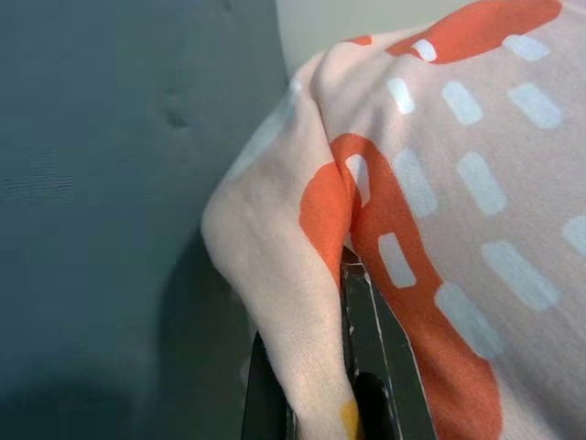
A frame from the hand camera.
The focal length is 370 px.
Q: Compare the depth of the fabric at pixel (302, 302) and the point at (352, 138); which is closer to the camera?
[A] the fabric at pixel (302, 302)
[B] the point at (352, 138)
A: [A] the fabric at pixel (302, 302)
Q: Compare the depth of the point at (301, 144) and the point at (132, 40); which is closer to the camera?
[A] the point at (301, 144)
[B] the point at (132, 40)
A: [A] the point at (301, 144)
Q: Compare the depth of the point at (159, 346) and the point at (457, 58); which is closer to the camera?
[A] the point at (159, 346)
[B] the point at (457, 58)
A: [B] the point at (457, 58)
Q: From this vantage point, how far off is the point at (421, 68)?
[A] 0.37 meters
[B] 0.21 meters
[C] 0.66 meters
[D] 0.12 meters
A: [D] 0.12 meters
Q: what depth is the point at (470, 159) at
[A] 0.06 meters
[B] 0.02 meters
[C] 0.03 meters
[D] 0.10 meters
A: [D] 0.10 meters
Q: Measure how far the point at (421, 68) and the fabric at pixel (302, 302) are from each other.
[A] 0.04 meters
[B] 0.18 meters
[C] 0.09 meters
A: [C] 0.09 meters
